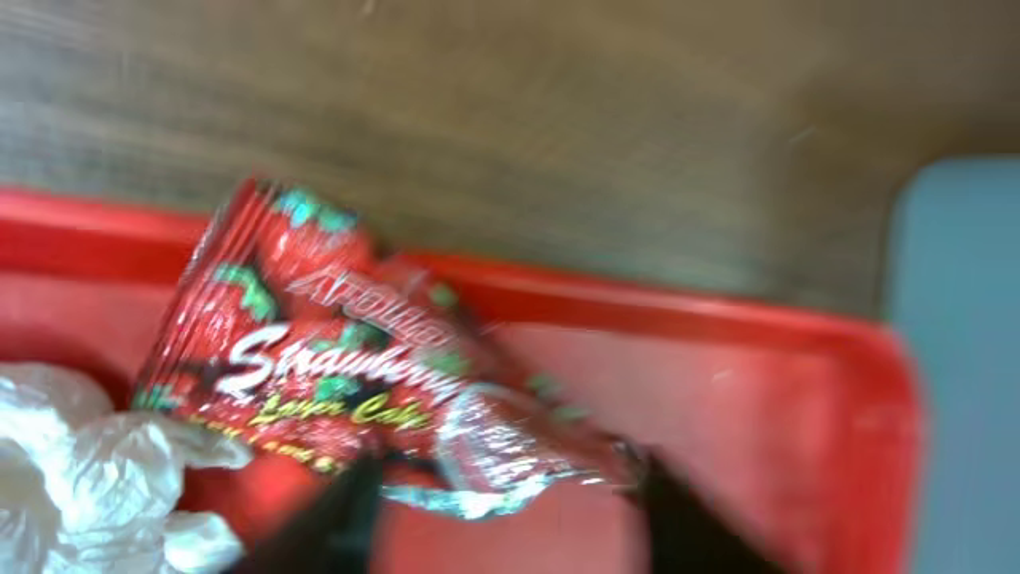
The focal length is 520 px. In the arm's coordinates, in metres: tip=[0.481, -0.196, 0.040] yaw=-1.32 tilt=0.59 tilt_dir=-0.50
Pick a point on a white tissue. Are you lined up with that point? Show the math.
White tissue: pixel (82, 471)
Going straight down, the gripper lands at: (478, 447)
Offset right in the image ≈ -0.068 m
Offset up in the image ≈ 0.003 m
Image right, in the arm's axes = (cos(yaw), sin(yaw)) = (cos(-1.32), sin(-1.32)) = (0.248, -0.969)
Image up, in the arm's axes = (-sin(yaw), cos(yaw)) = (0.969, 0.248)
Move = offset right × image right + offset up × image up = -0.068 × (0.248, -0.969) + 0.003 × (0.969, 0.248) = (-0.014, 0.067) m
Target = tip + move = (0.481, -0.196) + (-0.014, 0.067) = (0.467, -0.129) m
Distance to move = √((-0.014)² + 0.067²) = 0.068 m
Lined up (within 0.02 m)? 0.068 ≥ 0.02, so no
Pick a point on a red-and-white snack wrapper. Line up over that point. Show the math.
Red-and-white snack wrapper: pixel (349, 375)
Going straight down, the gripper lands at: (478, 447)
Offset right in the image ≈ -0.025 m
Offset up in the image ≈ 0.016 m
Image right, in the arm's axes = (cos(yaw), sin(yaw)) = (cos(-1.32), sin(-1.32)) = (0.248, -0.969)
Image up, in the arm's axes = (-sin(yaw), cos(yaw)) = (0.969, 0.248)
Move = offset right × image right + offset up × image up = -0.025 × (0.248, -0.969) + 0.016 × (0.969, 0.248) = (0.009, 0.028) m
Target = tip + move = (0.481, -0.196) + (0.009, 0.028) = (0.490, -0.168) m
Distance to move = √(0.009² + 0.028²) = 0.029 m
Lined up already (within 0.02 m)? 0.029 ≥ 0.02, so no
